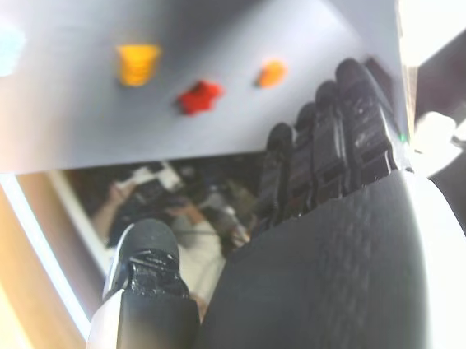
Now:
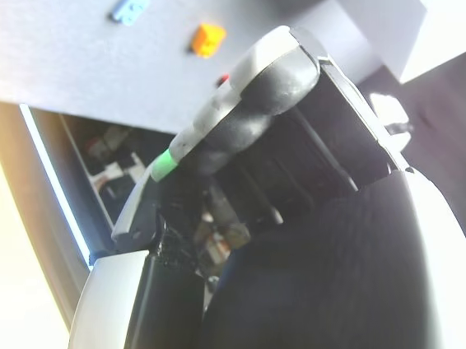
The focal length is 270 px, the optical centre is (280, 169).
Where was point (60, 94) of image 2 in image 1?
out of view
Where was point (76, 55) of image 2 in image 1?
out of view
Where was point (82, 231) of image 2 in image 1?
[67, 276]
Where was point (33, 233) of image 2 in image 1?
[11, 290]
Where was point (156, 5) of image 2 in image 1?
[40, 41]
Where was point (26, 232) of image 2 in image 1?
[3, 291]
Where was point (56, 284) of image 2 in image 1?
[41, 342]
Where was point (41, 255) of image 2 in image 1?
[22, 313]
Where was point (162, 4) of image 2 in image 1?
[47, 38]
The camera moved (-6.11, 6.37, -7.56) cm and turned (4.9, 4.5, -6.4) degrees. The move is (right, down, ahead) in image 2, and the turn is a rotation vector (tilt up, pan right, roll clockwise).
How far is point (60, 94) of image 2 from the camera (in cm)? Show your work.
In image 1: out of view, so can't triangulate
Depth ≈ 29.8 cm
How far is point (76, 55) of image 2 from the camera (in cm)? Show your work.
In image 1: out of view, so can't triangulate
Depth ≈ 26.8 cm
